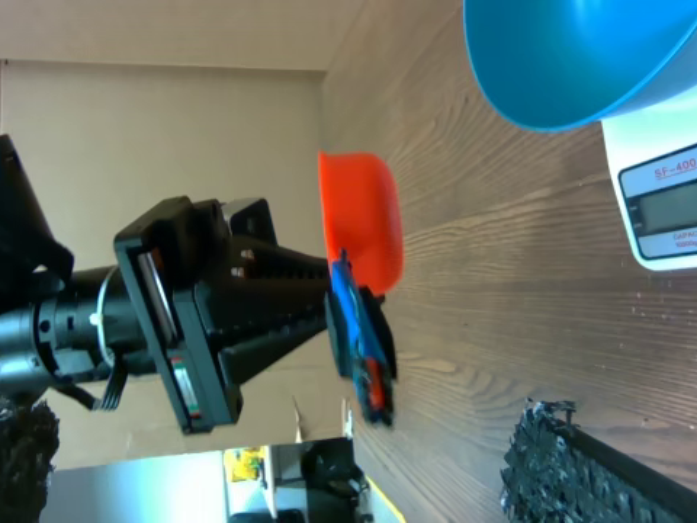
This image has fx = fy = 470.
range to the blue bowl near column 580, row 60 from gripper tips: 29.0 cm
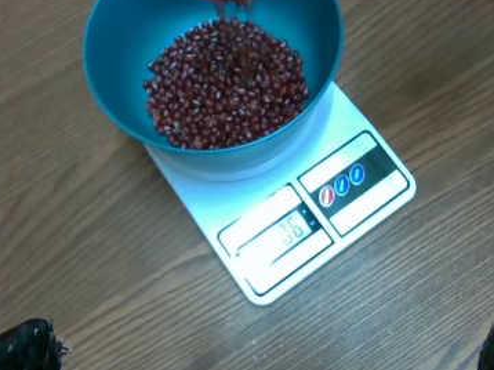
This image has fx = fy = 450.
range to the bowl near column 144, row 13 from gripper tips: 30.1 cm
